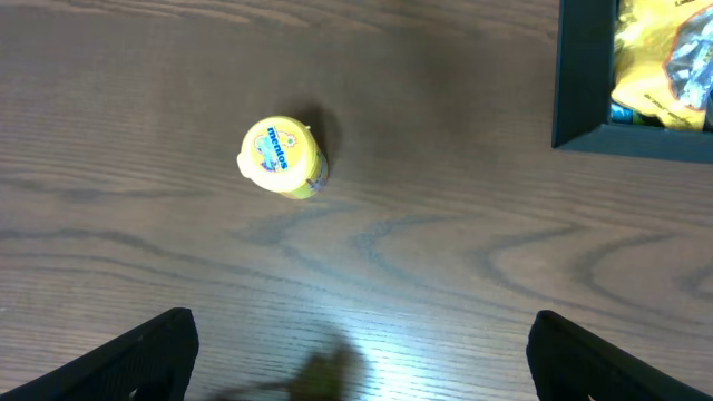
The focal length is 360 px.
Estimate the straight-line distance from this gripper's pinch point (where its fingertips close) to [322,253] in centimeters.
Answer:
25.5

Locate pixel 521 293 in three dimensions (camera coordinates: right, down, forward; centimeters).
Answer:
(15.1, 8.6, 33.5)

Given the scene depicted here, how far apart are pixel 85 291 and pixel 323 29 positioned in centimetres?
35.4

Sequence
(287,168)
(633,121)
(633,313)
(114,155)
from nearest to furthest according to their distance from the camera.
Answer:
1. (287,168)
2. (633,121)
3. (633,313)
4. (114,155)

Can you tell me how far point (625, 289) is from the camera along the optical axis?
1.085 ft

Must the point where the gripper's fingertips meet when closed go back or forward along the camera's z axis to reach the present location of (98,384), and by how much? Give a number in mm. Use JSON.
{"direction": "back", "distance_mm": 32}

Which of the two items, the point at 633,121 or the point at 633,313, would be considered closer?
the point at 633,121

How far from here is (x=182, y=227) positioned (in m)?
0.355

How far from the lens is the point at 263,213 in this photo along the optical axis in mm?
353

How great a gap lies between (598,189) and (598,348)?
0.327 meters

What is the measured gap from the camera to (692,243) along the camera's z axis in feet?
1.089

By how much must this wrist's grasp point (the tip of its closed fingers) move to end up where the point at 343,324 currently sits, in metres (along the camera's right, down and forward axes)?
(-0.014, 0.082, 0.245)

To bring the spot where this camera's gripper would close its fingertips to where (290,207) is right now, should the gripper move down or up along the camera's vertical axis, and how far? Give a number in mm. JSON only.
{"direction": "up", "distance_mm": 27}

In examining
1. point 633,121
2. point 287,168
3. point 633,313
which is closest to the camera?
point 287,168

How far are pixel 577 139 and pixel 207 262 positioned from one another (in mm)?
358

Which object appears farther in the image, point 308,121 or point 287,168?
point 308,121

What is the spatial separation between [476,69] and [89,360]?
0.372 m

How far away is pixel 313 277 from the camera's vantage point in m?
0.345

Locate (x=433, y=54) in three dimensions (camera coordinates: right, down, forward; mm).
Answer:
(75, -147, 361)

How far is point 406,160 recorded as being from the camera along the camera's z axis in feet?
1.155

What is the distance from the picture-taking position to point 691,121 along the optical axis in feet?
0.955

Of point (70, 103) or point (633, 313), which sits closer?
point (633, 313)

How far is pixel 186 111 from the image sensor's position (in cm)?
36.6

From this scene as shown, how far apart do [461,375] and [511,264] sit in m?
0.113

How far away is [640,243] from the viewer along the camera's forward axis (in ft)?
1.096

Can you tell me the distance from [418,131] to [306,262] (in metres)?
0.166

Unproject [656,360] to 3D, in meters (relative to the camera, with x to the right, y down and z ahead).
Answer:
(0.269, 0.144, 0.324)
